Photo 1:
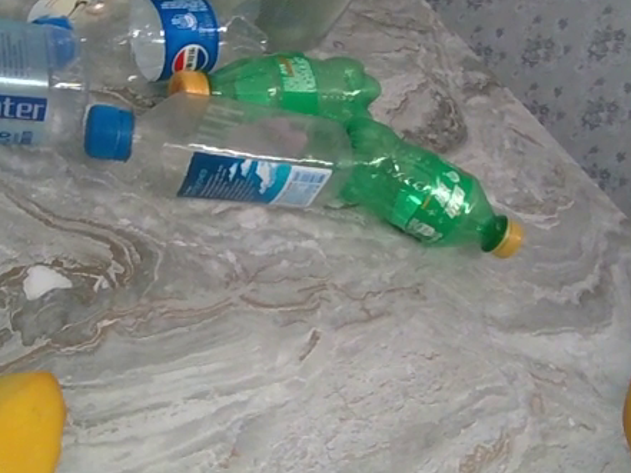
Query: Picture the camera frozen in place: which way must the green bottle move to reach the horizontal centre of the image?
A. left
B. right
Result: A
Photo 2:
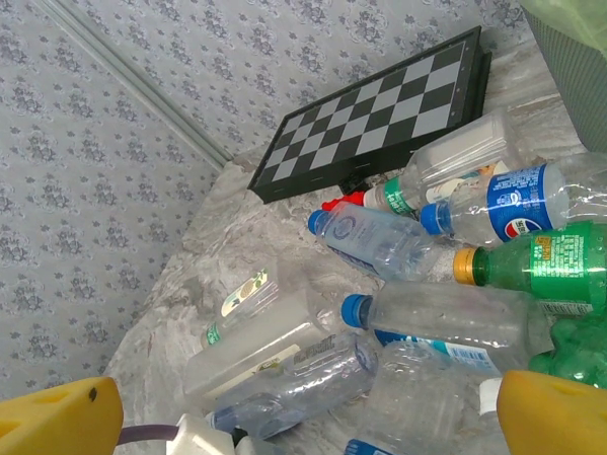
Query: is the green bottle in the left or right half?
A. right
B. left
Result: A
